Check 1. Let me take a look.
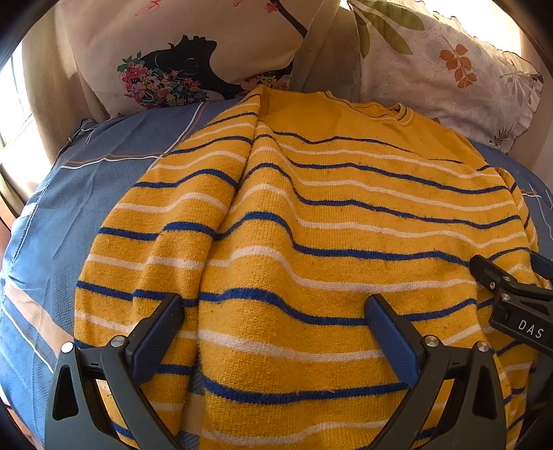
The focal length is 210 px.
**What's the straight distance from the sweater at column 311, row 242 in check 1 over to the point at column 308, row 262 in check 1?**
14 mm.

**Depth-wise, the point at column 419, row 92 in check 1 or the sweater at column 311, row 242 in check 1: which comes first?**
The sweater at column 311, row 242 in check 1.

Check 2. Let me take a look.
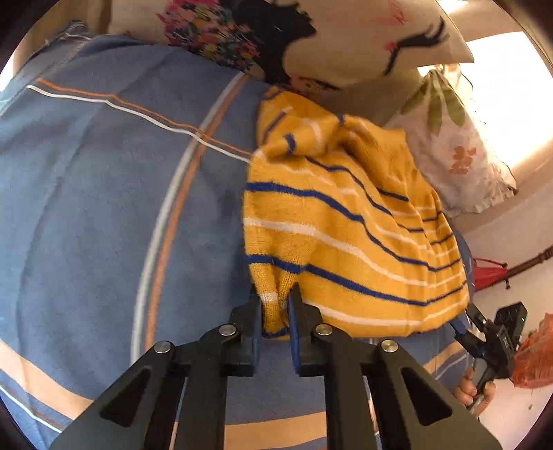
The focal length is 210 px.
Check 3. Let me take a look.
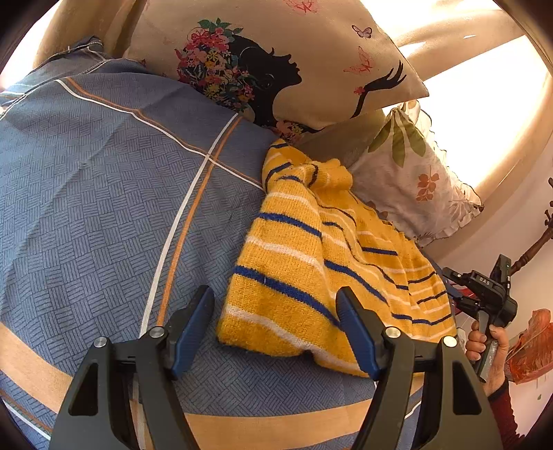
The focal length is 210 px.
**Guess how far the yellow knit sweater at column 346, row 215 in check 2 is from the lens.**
133 mm.

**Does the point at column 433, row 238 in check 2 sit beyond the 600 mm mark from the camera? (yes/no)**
No.

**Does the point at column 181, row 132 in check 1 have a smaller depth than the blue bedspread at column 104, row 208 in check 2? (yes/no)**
No.

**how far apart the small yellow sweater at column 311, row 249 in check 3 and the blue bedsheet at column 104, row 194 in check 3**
134 mm.

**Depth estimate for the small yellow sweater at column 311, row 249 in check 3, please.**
117 mm.

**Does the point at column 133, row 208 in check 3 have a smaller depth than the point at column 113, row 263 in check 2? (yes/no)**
No.

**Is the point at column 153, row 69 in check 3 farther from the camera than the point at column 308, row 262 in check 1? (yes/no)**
Yes.

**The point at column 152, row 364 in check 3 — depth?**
53 mm.

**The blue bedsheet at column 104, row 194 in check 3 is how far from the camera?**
101 mm.

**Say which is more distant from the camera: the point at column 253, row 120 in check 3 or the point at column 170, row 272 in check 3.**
The point at column 253, row 120 in check 3.

